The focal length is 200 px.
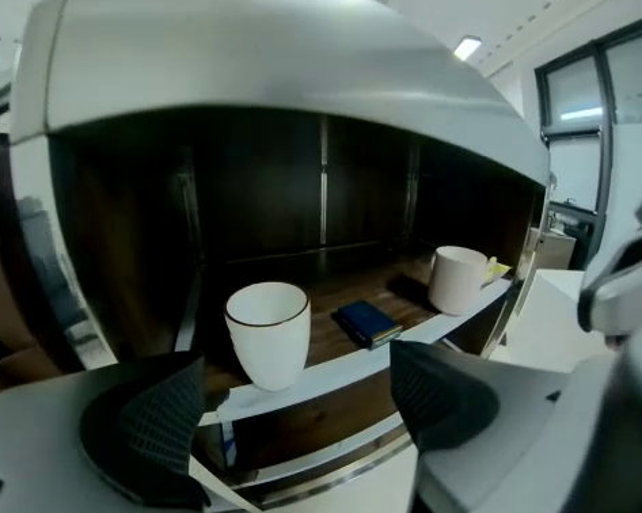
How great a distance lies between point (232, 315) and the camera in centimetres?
16.8

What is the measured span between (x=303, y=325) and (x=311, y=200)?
1.488 ft

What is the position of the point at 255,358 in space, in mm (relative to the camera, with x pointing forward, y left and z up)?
(164, 56, -91)

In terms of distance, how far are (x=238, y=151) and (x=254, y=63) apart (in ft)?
1.497

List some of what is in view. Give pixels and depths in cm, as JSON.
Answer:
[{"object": "blue booklet", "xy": [371, 320], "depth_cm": 27.3}, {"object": "dark-rimmed cup", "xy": [268, 333], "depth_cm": 15.4}]

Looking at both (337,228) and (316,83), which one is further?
(337,228)

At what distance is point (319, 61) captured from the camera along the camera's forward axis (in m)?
0.073

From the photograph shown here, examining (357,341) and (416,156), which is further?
(416,156)

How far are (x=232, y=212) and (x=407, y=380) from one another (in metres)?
0.506

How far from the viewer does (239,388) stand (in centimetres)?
17.9

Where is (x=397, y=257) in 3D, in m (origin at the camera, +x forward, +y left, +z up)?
(0.570, -0.215, -0.002)

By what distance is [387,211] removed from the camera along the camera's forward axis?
0.704 metres

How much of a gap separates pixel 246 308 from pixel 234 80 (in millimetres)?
178

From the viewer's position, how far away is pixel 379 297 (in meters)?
0.363

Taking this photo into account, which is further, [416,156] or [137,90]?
[416,156]

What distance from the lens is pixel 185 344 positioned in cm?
22.2

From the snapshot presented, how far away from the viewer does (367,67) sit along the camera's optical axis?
83mm

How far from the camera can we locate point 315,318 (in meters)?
0.302
